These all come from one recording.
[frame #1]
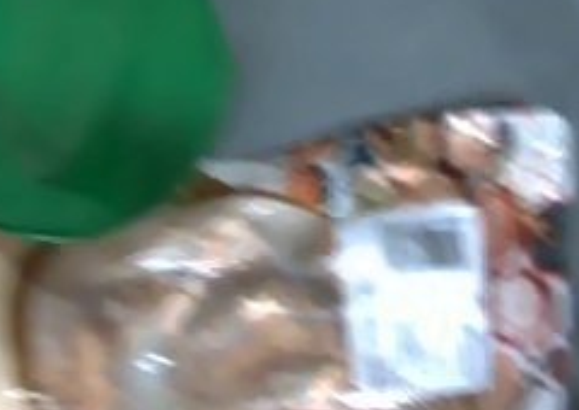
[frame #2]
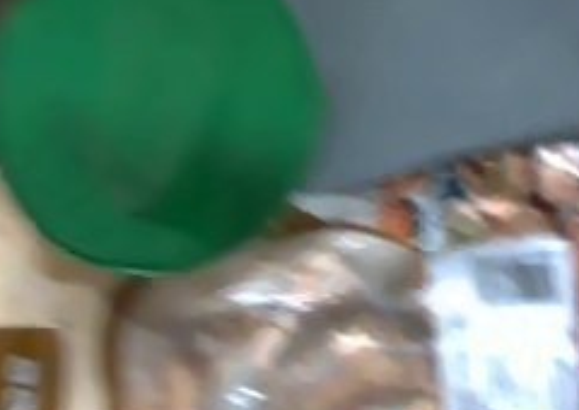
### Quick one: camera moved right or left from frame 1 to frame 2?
Left.

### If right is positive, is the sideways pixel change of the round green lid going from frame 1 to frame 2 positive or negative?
Positive.

